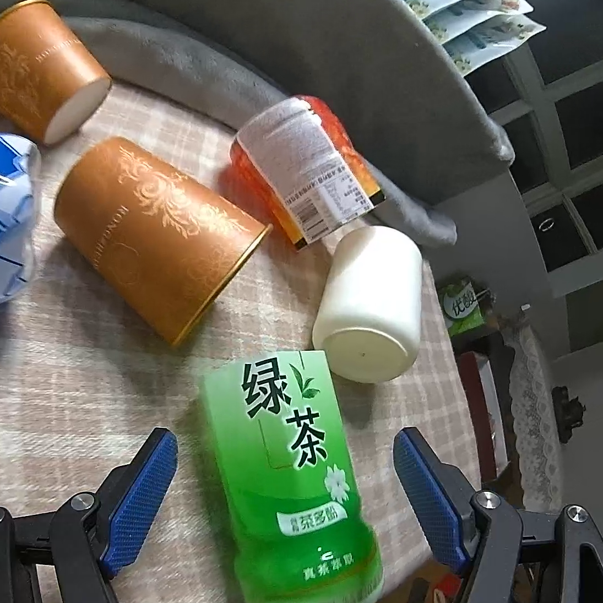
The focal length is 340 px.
How wide does the hand have to open to take the white cup @ column 368, row 322?
[A] 0.14 m
[B] 0.03 m
[C] 0.07 m
C

